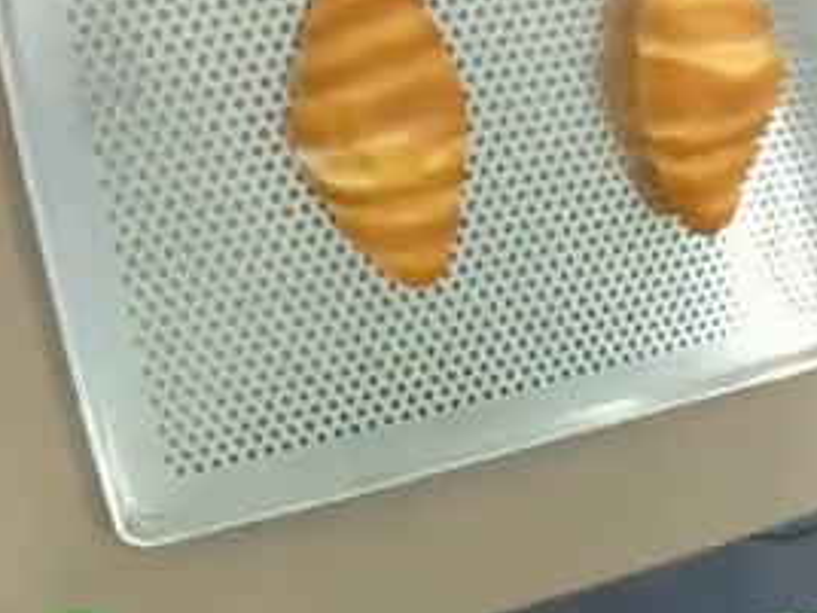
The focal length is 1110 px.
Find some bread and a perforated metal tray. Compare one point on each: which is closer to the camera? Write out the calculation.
Bread: pixel (376, 126), depth ≈ 42.3 cm
Perforated metal tray: pixel (260, 379), depth ≈ 48.7 cm
Compare the depths: 42.3 < 48.7
Answer: bread
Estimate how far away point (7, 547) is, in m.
0.47
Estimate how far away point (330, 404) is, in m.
0.50
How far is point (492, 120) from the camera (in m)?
0.48
